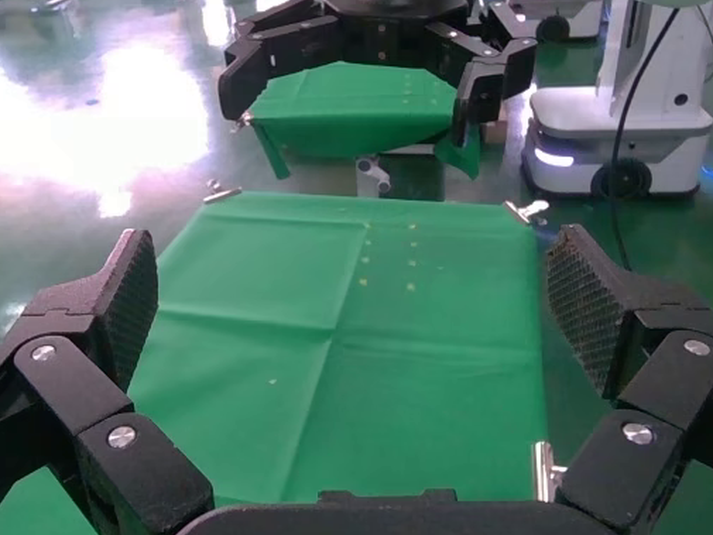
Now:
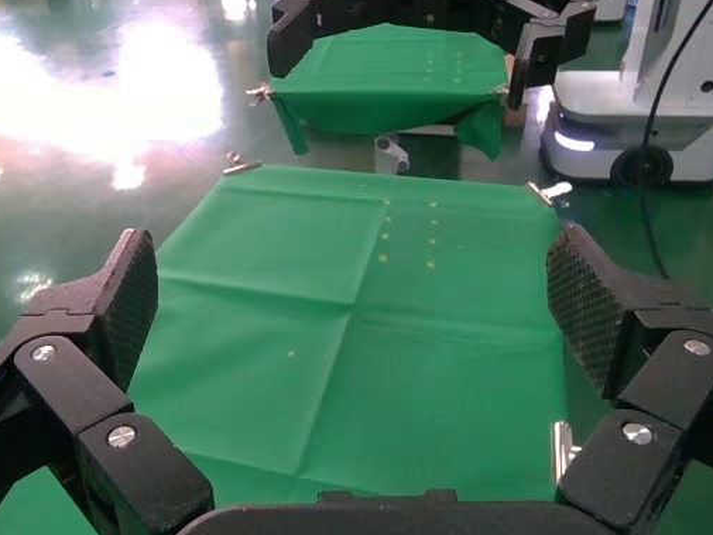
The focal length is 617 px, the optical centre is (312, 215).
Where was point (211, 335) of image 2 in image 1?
[193, 365]
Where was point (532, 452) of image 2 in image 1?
[514, 472]
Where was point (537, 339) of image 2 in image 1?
[517, 359]
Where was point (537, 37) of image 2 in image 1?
[478, 76]
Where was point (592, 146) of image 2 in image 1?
[571, 161]
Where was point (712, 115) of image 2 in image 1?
[687, 127]
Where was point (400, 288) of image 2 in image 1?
[381, 311]
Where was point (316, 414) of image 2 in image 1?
[299, 441]
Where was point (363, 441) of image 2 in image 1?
[346, 467]
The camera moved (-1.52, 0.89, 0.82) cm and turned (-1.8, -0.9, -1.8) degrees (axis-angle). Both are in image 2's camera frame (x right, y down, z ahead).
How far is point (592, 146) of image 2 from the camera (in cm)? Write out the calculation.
Same point in image 1: (571, 161)
Lens distortion: small
Corrected for the turn = (571, 161) rotated by (1.8, 0.9, 1.8) degrees = (585, 149)
Parallax in x = 585 - 592 = -7 px, too small to triangulate
Estimated depth ~ 183.0 cm
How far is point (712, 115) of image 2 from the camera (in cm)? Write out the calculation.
Same point in image 1: (687, 127)
Lens distortion: small
Corrected for the turn = (687, 127) rotated by (1.8, 0.9, 1.8) degrees = (705, 118)
Parallax in x = 705 - 712 = -7 px, too small to triangulate
Estimated depth ~ 167.2 cm
